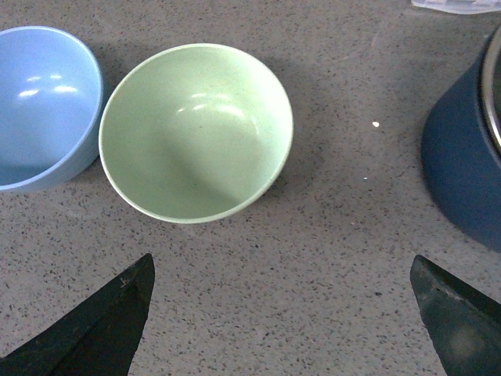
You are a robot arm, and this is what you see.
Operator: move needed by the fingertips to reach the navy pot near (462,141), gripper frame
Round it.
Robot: Right 12 cm / up 0 cm / forward 11 cm
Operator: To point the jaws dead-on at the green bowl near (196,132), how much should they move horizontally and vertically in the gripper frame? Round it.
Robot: Left 6 cm / down 2 cm
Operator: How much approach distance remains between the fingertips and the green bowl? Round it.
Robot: ~18 cm
